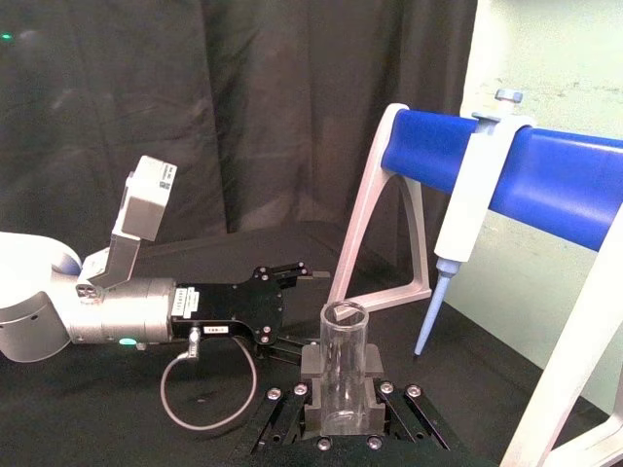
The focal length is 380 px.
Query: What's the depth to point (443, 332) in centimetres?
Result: 50.3 centimetres
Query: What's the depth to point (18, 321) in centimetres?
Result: 28.8 centimetres
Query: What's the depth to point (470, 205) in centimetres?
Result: 30.2 centimetres
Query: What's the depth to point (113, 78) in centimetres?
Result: 60.4 centimetres
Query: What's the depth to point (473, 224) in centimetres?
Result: 30.7 centimetres
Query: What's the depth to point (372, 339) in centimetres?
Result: 49.1 centimetres
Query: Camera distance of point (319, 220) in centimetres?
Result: 87.3 centimetres
